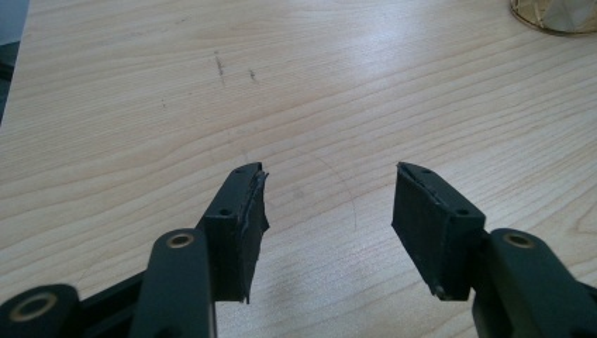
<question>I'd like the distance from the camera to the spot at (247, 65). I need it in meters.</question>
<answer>0.224</answer>
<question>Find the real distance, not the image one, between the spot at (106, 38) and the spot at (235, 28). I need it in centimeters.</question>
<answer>10.8</answer>
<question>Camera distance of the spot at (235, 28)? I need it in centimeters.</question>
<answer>25.0</answer>
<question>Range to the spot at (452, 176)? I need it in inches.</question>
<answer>6.5</answer>
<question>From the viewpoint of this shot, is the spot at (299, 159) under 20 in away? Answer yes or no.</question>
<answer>yes</answer>
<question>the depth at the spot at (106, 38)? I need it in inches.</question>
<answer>9.9</answer>
